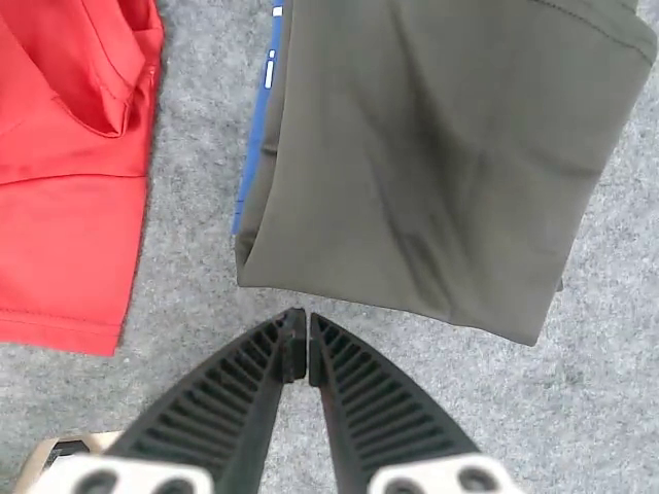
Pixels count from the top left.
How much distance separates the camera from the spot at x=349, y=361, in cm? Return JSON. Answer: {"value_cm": 10.9}
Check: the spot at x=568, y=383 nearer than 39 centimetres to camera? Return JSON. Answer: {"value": true}
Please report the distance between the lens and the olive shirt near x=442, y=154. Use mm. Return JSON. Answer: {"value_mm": 209}
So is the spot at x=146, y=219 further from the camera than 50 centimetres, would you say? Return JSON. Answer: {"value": false}
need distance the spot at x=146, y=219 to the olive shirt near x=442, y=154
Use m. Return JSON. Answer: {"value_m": 0.158}
